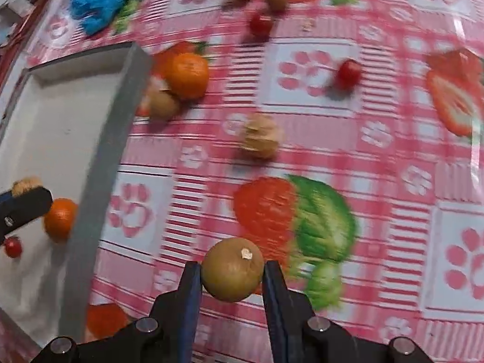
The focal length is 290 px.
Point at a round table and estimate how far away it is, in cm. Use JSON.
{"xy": [401, 169], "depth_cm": 16.1}
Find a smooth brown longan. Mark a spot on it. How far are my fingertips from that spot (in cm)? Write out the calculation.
Where the fingertips would meet: at (232, 278), depth ≈ 12.9 cm
Smooth brown longan: at (233, 275), depth ≈ 10.9 cm
Forward = object depth - fingertip depth = 10.9 - 12.9 = -2.0 cm
Right of the fingertips ≈ 0.0 cm
Down from the fingertips ≈ -0.7 cm
Straight-line distance = sqrt(forward^2 + right^2 + down^2) = sqrt((-2.0)^2 + 0.0^2 + (-0.7)^2) = 2.1 cm
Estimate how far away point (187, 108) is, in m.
0.228
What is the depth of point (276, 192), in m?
0.188
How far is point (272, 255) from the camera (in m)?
0.180
